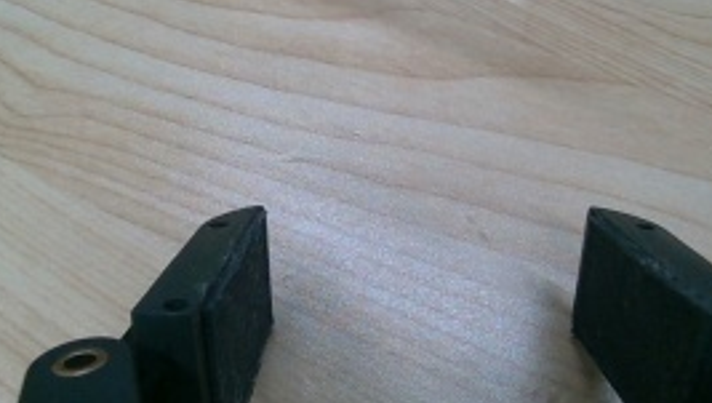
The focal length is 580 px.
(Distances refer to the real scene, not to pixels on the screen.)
| point (606, 46) to point (420, 150) dist | 58 millimetres |
| closest between point (9, 9) and point (534, 265) | Point (534, 265) |
| viewer distance to point (470, 233) | 120 millimetres |
| range to point (606, 46) | 146 millimetres |
| point (649, 249) / point (692, 110) distance | 74 millimetres |
| lens-to-point (420, 150) distance | 131 millimetres |
